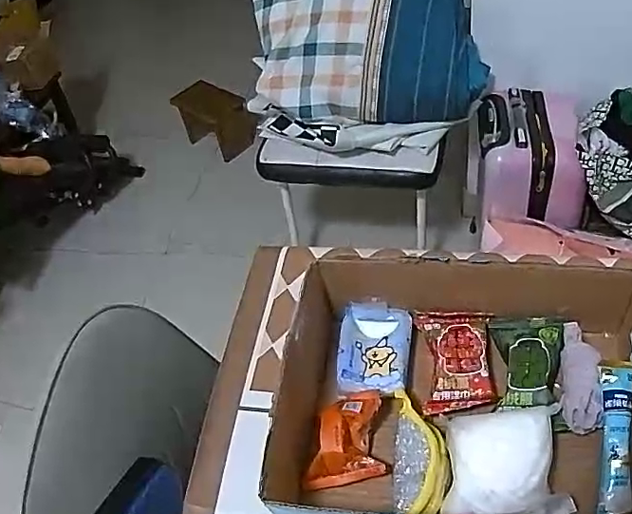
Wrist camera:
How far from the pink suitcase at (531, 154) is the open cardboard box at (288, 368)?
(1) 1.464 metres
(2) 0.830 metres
(2) 0.830 metres
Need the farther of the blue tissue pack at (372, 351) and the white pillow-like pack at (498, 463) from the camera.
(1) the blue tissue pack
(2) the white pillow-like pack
(1) the blue tissue pack
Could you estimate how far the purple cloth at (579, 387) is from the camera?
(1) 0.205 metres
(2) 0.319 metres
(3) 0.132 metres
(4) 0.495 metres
(4) 0.495 metres
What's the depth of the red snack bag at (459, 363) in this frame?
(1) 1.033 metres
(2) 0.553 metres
(2) 0.553 metres
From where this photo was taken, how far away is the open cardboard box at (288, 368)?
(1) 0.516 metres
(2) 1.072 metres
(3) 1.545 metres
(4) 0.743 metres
(1) 0.516 metres
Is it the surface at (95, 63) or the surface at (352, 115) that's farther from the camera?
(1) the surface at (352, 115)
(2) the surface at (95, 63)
(2) the surface at (95, 63)
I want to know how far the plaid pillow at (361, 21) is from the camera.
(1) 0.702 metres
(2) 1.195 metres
(2) 1.195 metres
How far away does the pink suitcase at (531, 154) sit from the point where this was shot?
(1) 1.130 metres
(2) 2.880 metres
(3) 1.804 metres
(1) 1.130 metres
